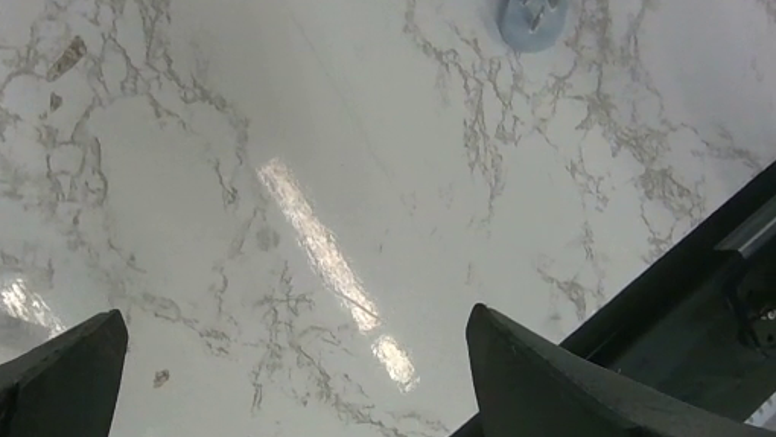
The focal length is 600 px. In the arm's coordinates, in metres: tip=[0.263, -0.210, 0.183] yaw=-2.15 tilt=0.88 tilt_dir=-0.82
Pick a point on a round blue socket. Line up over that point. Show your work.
Round blue socket: pixel (533, 17)
Where the gripper would land: (207, 273)
Gap right in the picture ≈ 0.182 m
Gap up in the picture ≈ 0.143 m
Picture right, in the arm's axes = (cos(yaw), sin(yaw)) = (cos(-2.15), sin(-2.15)) = (-0.547, -0.837)
Picture up, in the arm's axes = (-sin(yaw), cos(yaw)) = (0.837, -0.547)
Move = gap right * picture right + gap up * picture up = 0.182 * (-0.547, -0.837) + 0.143 * (0.837, -0.547) = (0.020, -0.231) m
New position = tip + move = (0.263, -0.210) + (0.020, -0.231) = (0.283, -0.441) m
Length of the move = sqrt(0.020^2 + (-0.231)^2) = 0.232 m
Lined up already (within 0.02 m)? 0.232 >= 0.02, so no
